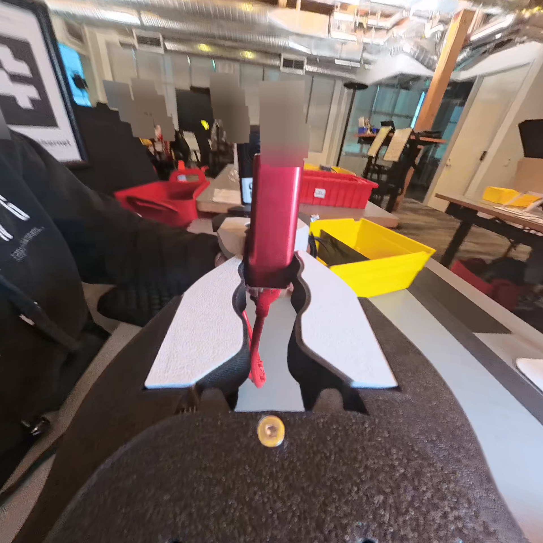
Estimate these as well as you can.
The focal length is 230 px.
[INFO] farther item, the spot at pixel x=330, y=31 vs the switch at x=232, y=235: spot at pixel x=330, y=31
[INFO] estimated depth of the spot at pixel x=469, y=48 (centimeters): 347.4
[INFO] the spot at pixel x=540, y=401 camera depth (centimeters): 30.8
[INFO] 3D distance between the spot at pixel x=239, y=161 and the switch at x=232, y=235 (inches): 4.9
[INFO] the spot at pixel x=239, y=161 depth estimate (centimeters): 24.9
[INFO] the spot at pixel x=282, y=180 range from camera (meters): 0.107
